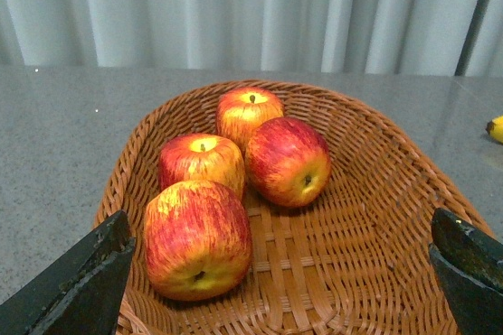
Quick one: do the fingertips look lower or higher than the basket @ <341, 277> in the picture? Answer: higher
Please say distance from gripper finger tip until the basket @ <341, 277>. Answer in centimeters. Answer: 17.8 cm
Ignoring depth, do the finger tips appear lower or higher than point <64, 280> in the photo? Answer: higher
